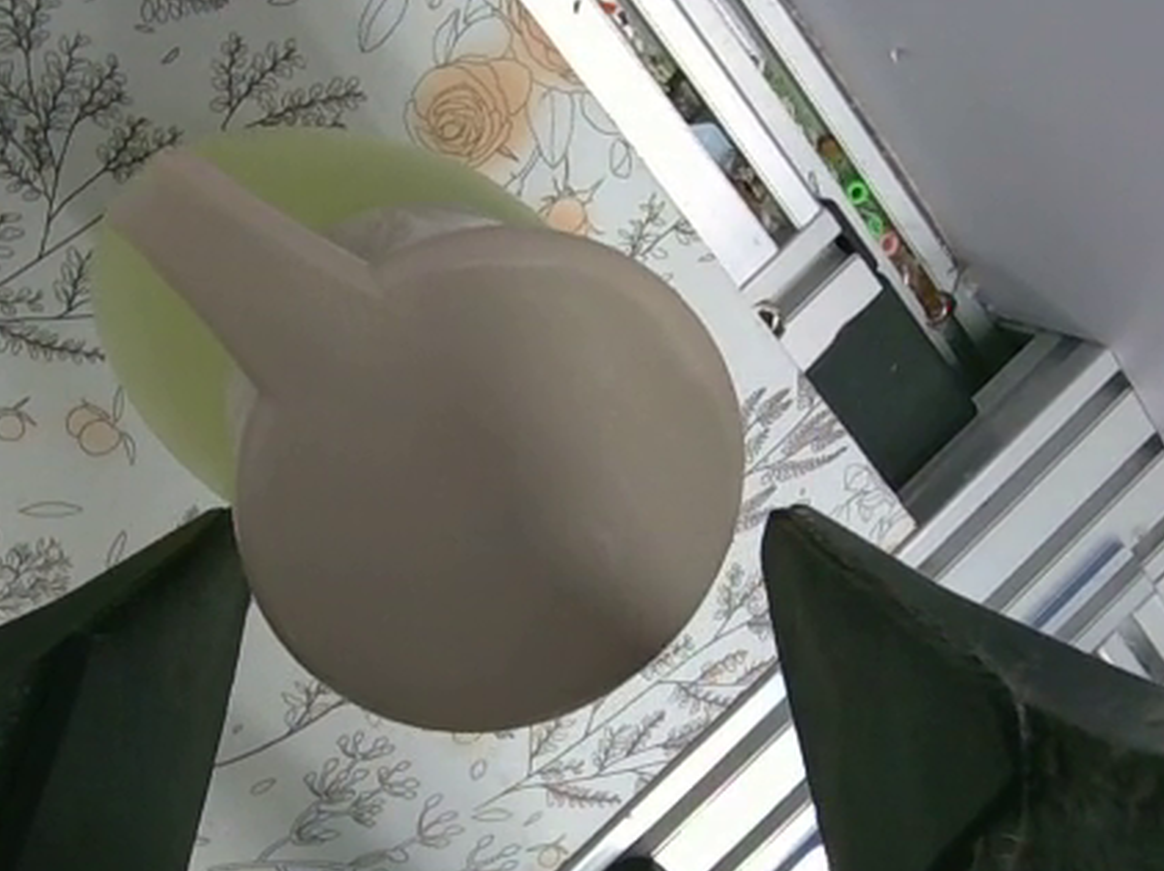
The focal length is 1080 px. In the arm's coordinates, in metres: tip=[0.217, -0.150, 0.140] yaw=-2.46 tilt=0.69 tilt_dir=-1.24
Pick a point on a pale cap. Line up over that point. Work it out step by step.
Pale cap: pixel (492, 475)
Spot straight below the gripper: (509, 524)
Gap right in the picture: about -0.010 m
Gap up in the picture: about 0.018 m
Picture right, in the arm's axes = (cos(yaw), sin(yaw)) = (cos(-2.46), sin(-2.46)) = (-0.777, -0.630)
Picture up, in the arm's axes = (-sin(yaw), cos(yaw)) = (0.630, -0.777)
Move = gap right * picture right + gap up * picture up = -0.010 * (-0.777, -0.630) + 0.018 * (0.630, -0.777) = (0.019, -0.008) m
New position = tip + move = (0.217, -0.150) + (0.019, -0.008) = (0.236, -0.158) m
Distance to move = sqrt(0.019^2 + (-0.008)^2) = 0.021 m
Lined up to begin with (within 0.02 m)? 0.021 >= 0.02, so no
